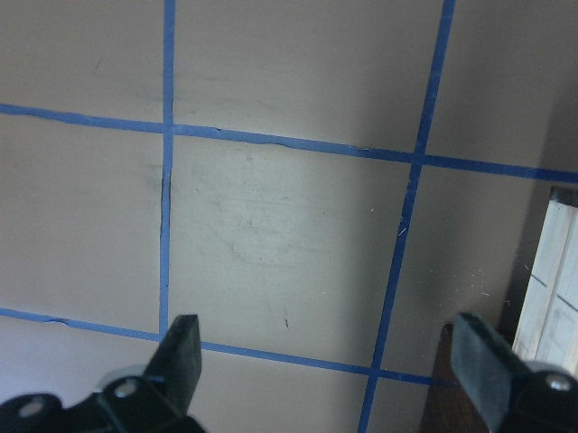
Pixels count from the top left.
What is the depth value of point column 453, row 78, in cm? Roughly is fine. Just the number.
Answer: 37
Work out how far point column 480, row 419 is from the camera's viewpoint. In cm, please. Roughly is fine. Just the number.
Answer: 32
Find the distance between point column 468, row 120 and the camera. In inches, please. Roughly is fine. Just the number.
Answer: 15
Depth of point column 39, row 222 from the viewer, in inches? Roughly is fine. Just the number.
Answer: 18
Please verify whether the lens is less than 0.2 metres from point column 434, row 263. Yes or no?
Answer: no
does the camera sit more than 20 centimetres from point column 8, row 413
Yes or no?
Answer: no
